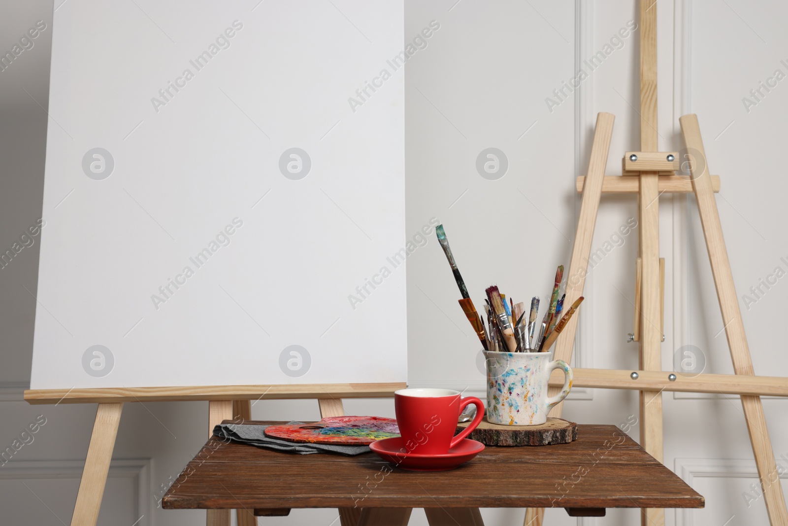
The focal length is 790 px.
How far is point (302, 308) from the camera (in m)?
1.414
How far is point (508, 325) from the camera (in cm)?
114.3
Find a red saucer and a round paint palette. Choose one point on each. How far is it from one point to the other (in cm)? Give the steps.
Red saucer: pixel (425, 461), depth: about 94.3 cm
Round paint palette: pixel (338, 431), depth: about 114.1 cm
Difference in the image plane: about 11.9 cm
Depth difference = 114.1 - 94.3 = 19.8 cm
Distance = sqrt(difference in the image plane^2 + depth difference^2) = sqrt(11.9^2 + 19.8^2) = 23.1 cm
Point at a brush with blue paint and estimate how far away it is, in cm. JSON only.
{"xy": [463, 289], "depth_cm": 117.8}
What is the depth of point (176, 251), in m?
1.392
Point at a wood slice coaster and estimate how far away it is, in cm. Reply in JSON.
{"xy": [523, 434], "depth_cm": 108.4}
